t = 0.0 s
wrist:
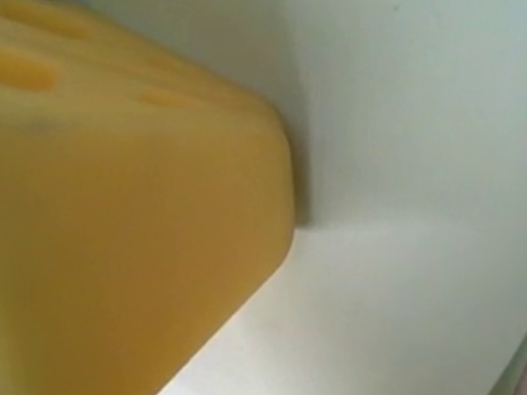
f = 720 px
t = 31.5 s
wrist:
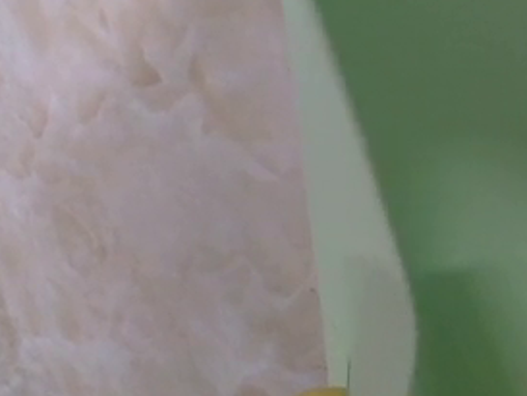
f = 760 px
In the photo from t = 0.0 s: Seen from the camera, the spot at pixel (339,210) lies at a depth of 7.9 centimetres.
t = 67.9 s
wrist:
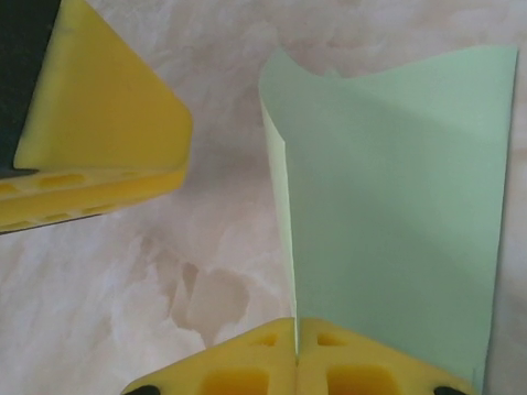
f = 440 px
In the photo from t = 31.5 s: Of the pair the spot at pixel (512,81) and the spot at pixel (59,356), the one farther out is the spot at pixel (59,356).
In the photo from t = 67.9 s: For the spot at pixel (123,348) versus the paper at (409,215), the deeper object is the spot at pixel (123,348).
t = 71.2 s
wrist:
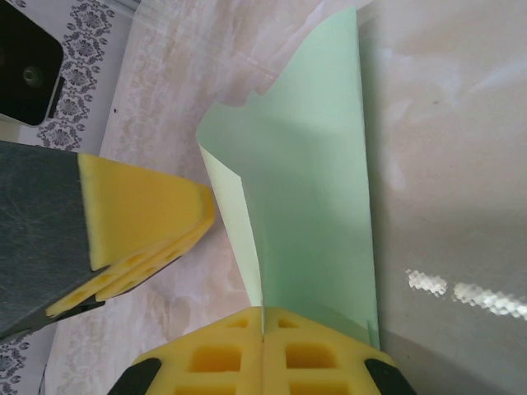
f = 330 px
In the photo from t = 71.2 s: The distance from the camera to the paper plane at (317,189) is 11.0 centimetres.
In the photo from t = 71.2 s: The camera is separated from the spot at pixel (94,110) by 59.2 centimetres.
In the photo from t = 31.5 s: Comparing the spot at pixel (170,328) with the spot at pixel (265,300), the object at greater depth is the spot at pixel (170,328).
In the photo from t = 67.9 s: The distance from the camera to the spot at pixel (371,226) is 12.5 centimetres.
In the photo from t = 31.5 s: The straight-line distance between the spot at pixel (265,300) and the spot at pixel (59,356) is 16.7 centimetres.
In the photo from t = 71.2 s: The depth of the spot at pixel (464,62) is 8.1 centimetres.
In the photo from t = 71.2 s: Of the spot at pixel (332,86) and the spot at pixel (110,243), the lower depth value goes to the spot at pixel (110,243).
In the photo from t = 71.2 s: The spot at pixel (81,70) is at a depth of 57.9 centimetres.
